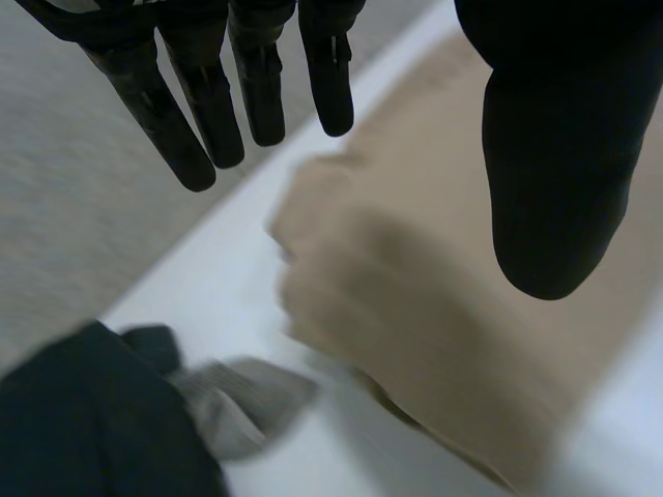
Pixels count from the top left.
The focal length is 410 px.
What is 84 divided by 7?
12
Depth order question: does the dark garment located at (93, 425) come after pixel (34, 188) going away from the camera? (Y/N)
N
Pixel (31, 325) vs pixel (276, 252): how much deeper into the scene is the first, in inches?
5.4 inches
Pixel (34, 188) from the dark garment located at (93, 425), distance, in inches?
15.6 inches
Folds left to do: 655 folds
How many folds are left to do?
655 folds
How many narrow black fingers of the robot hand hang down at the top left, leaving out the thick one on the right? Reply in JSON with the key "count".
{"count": 4}
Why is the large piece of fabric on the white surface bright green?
It isn't bright green; the large piece of fabric is tan.
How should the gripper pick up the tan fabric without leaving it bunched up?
Pinch it gently near an edge and lift it slowly so it doesn't bunch up.
